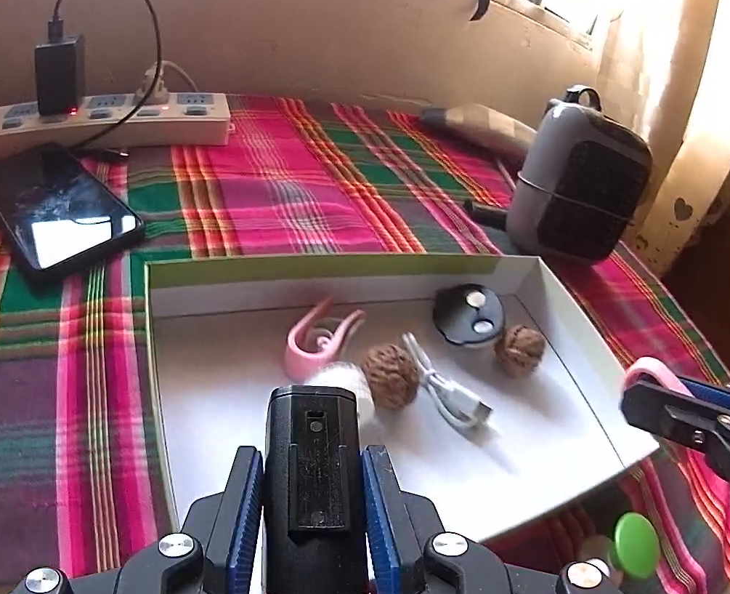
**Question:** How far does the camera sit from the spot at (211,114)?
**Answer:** Approximately 34.1 cm.

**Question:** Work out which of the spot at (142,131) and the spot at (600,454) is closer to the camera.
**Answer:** Pretty sure it's the spot at (600,454).

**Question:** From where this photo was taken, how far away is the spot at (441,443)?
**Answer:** Looks like 19.7 cm.

